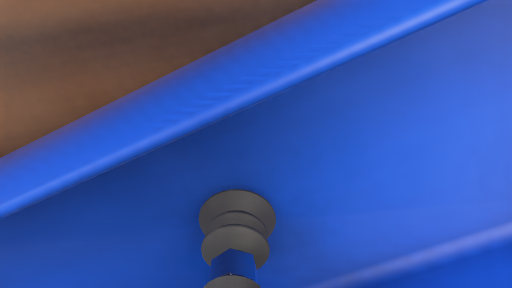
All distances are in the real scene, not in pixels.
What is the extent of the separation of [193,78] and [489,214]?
10.5 cm

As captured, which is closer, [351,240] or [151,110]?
[151,110]

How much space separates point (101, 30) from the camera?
91mm

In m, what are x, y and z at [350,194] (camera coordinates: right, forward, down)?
(0.030, 0.113, 0.016)

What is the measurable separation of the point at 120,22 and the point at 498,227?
13.2 centimetres

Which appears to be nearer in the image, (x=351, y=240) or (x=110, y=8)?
(x=110, y=8)

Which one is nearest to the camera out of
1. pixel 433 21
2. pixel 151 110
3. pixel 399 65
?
pixel 433 21

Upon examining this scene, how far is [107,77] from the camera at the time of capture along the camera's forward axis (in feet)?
0.319

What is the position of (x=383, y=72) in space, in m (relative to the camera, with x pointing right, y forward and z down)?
(0.033, 0.094, -0.019)

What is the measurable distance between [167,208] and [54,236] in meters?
0.042

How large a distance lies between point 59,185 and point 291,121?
5.9 centimetres

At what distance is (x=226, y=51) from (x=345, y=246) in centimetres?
8.0

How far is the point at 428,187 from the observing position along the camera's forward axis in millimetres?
112

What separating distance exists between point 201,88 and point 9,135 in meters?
0.074

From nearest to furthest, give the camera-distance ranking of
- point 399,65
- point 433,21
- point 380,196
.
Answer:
1. point 433,21
2. point 399,65
3. point 380,196

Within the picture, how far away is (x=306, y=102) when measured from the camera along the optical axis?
0.098 meters

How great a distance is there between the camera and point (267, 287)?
0.135 m

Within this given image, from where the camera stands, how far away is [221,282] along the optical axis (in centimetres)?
8.8

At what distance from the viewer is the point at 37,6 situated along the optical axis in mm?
88

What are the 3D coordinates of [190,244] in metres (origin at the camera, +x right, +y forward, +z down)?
(-0.023, 0.124, 0.035)

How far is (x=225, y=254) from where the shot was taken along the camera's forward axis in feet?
0.319

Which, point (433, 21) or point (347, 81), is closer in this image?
point (433, 21)

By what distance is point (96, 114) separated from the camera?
0.301 ft
